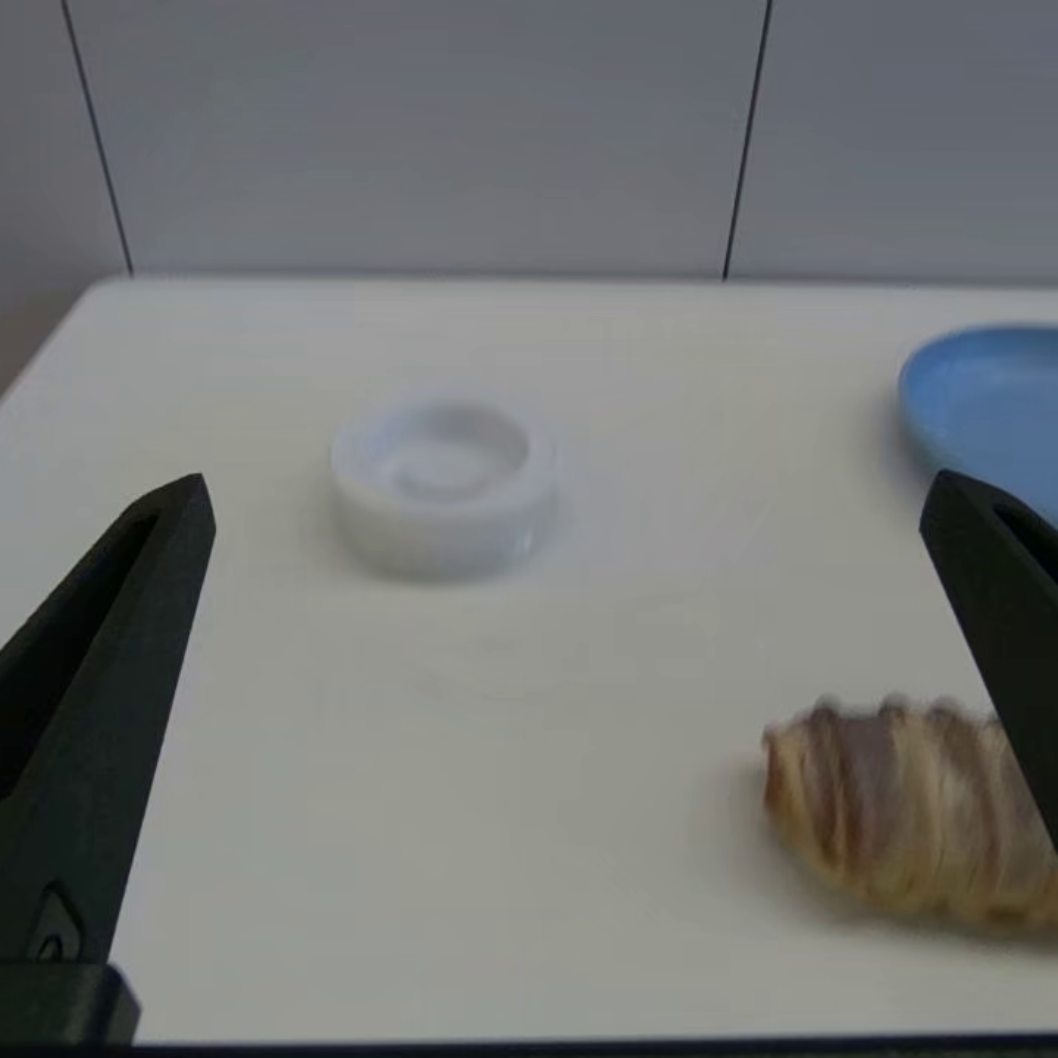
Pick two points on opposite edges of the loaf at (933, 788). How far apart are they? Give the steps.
True size: about 6.9 cm
Edges: (914, 919), (947, 699)
Apparent size = sqrt((947 - 914)^2 + (919 - 699)^2) = 222 px
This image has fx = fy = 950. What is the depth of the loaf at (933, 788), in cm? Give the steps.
Distance from the camera = focal length * true size / apparent size = 950 * 6.9 / 222 = 29.5 cm
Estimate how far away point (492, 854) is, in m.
0.308
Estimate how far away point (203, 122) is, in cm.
57.1
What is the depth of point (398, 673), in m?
0.367
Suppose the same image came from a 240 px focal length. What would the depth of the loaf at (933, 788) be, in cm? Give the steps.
Distance from the camera = focal length * true size / apparent size = 240 * 6.9 / 222 = 7.5 cm
